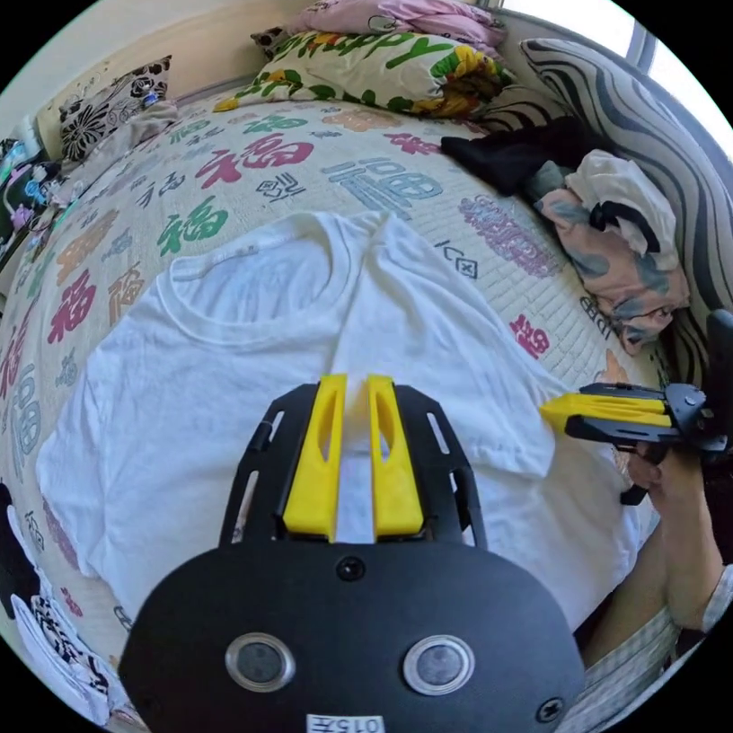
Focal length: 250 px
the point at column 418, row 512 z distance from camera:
62 millimetres
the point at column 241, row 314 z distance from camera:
211 millimetres
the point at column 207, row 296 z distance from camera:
215 millimetres
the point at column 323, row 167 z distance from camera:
310 millimetres
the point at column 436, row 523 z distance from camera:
59 millimetres
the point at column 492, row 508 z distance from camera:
169 millimetres
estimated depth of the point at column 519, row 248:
281 millimetres
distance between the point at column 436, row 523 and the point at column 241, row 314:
221 millimetres
